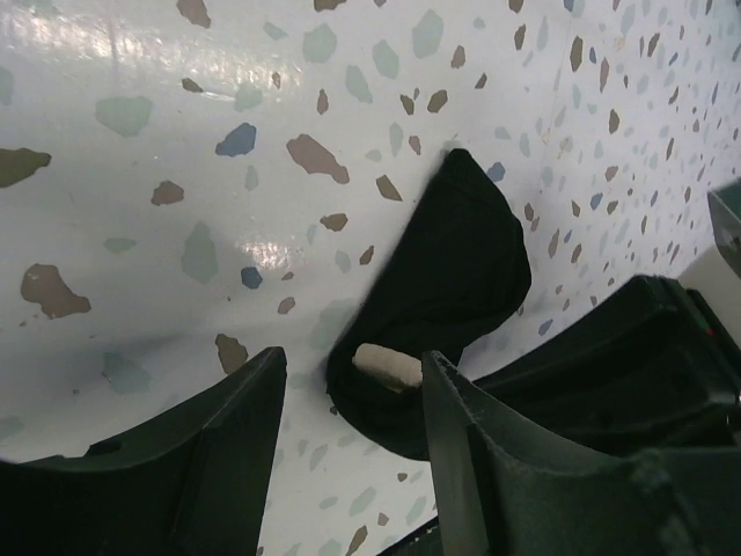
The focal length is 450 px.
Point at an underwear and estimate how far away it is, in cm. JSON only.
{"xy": [446, 272], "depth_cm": 23.2}
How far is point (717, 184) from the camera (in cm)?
54.1
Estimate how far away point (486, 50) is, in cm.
21.8
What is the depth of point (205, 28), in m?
0.14
